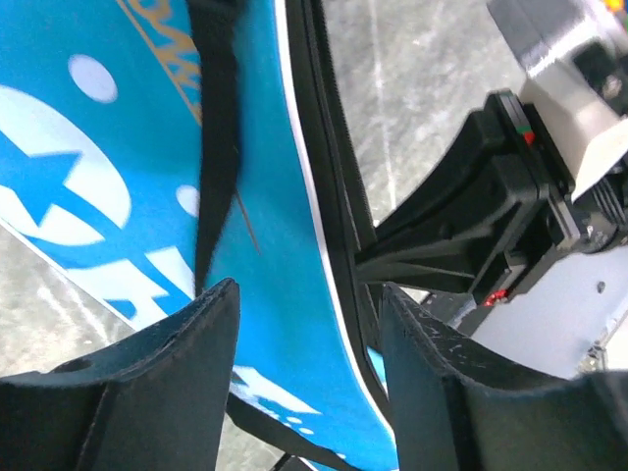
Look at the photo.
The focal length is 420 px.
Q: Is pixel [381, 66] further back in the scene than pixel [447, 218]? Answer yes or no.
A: yes
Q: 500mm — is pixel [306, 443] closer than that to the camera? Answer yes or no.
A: yes
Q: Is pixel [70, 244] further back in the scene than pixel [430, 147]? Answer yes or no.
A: no
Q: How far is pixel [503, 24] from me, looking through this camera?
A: That's 142mm.
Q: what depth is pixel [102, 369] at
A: 73mm, roughly.
